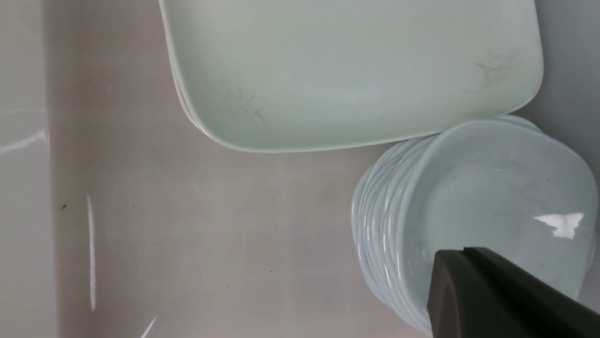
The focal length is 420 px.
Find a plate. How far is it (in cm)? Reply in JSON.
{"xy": [334, 74], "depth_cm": 27.2}
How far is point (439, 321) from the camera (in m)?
0.089
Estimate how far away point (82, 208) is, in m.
0.282
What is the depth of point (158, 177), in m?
0.294
